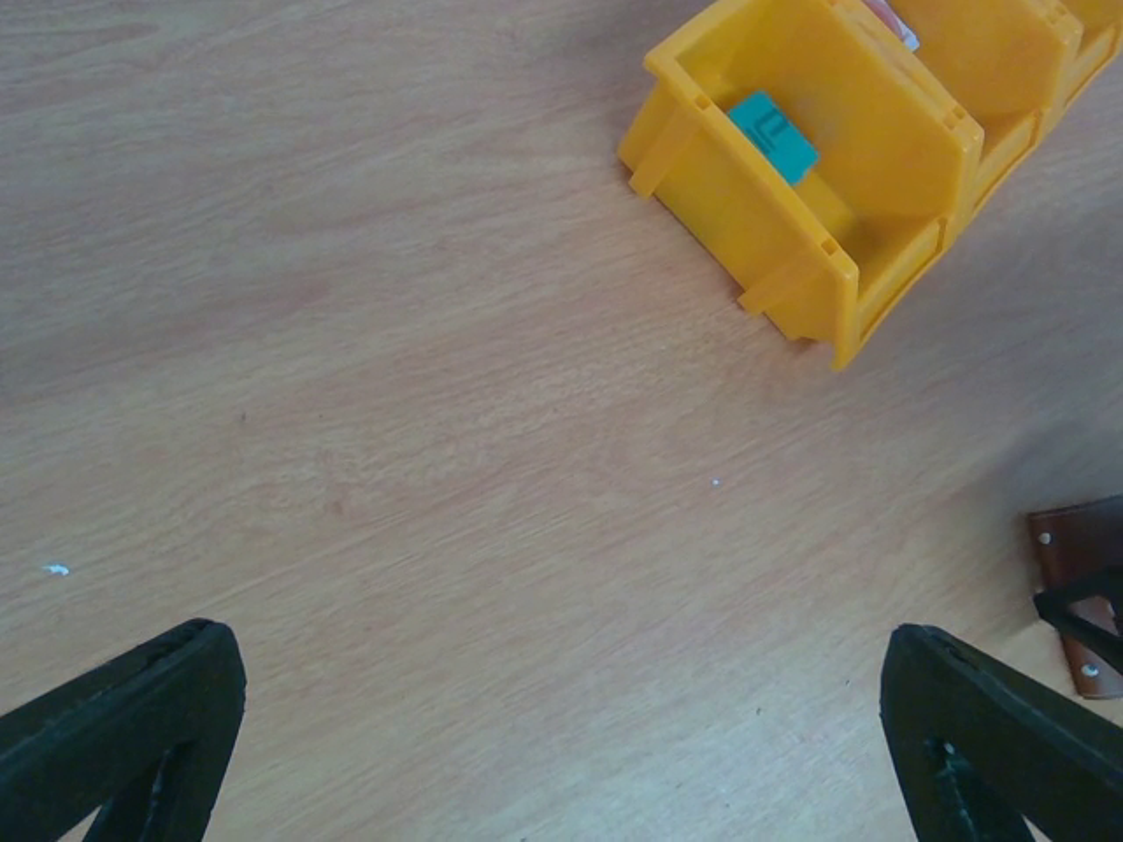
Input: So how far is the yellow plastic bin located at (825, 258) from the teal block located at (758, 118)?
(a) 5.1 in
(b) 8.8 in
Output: a
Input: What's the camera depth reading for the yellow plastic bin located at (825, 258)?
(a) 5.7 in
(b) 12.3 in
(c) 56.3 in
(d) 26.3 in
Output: b
